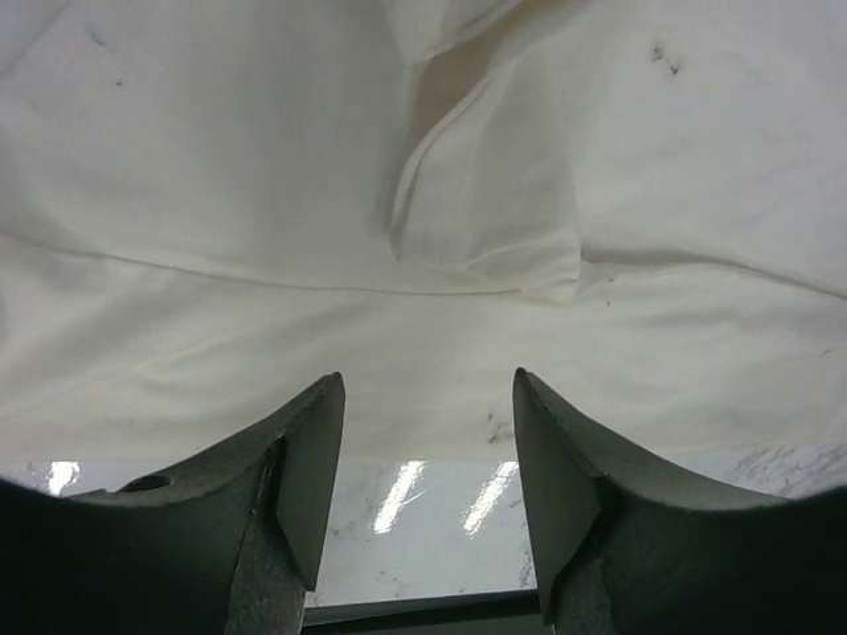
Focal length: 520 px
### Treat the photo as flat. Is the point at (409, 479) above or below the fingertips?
below

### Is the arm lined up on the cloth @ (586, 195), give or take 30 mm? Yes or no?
no

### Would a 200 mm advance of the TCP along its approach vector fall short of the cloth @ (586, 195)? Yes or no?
no

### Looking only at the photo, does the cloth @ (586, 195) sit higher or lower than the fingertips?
higher

